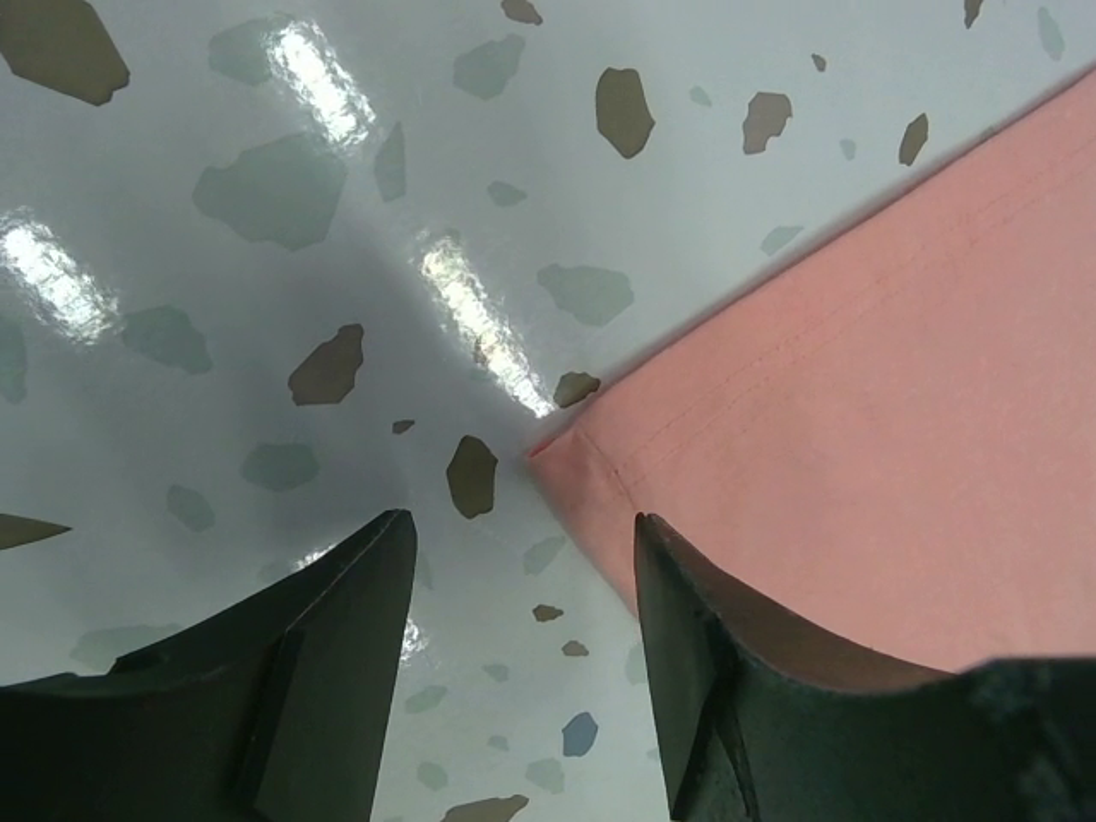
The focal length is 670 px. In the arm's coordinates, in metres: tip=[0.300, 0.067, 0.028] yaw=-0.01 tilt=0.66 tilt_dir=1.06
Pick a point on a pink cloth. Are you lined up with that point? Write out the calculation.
Pink cloth: at (869, 437)
Where the gripper would land if it went straight down: (497, 494)
Gap right in the picture ≈ 0.120 m
Gap up in the picture ≈ 0.003 m
Picture right, in the arm's axes = (cos(yaw), sin(yaw)) = (cos(-0.01), sin(-0.01)) = (1.000, -0.010)
Picture up, in the arm's axes = (-sin(yaw), cos(yaw)) = (0.010, 1.000)
Move = gap right * picture right + gap up * picture up = 0.120 * (1.000, -0.010) + 0.003 * (0.010, 1.000) = (0.120, 0.002) m
Target = tip + move = (0.300, 0.067) + (0.120, 0.002) = (0.420, 0.069) m
Length of the move = sqrt(0.120^2 + 0.002^2) = 0.120 m
Lined up (within 0.02 m)? 0.120 >= 0.02, so no
